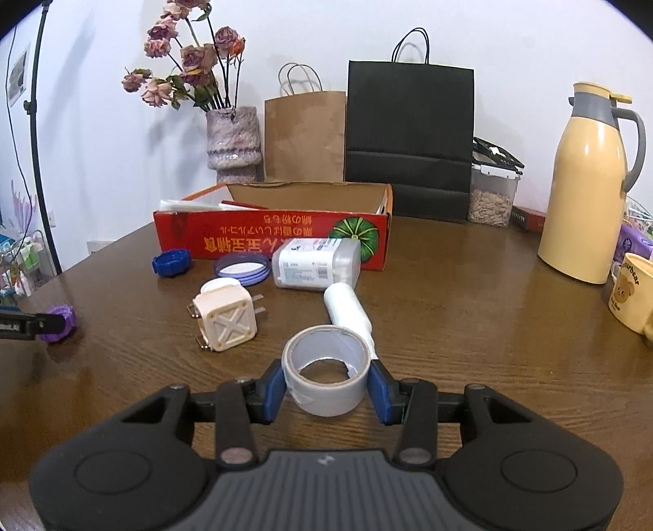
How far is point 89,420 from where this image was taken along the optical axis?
0.155m

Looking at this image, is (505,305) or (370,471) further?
(505,305)

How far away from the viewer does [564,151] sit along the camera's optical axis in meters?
0.314

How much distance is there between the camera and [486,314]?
276mm

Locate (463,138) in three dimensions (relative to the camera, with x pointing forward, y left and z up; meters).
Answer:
(0.483, -0.261, 0.300)

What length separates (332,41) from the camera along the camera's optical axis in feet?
1.733

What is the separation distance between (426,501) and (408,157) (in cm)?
59.5

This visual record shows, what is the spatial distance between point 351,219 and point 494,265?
0.716 feet

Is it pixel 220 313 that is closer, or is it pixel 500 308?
pixel 220 313

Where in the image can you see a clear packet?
(317, 263)

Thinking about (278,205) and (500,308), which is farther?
(278,205)

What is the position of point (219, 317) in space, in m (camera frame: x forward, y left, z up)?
(0.220, 0.082, -0.017)

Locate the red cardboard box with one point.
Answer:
[276, 242]

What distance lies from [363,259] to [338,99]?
0.431 meters

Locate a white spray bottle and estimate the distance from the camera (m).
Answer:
(346, 312), 0.236 m

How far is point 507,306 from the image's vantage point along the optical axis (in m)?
0.287

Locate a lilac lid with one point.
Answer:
(242, 268)

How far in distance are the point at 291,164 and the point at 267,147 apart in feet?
0.292

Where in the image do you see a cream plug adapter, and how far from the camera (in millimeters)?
(225, 320), 223 millimeters

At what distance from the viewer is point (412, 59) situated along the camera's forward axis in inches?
20.20

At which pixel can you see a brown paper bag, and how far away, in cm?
(303, 134), 60.4 cm

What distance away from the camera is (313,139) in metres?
0.599

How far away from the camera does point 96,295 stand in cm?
31.4
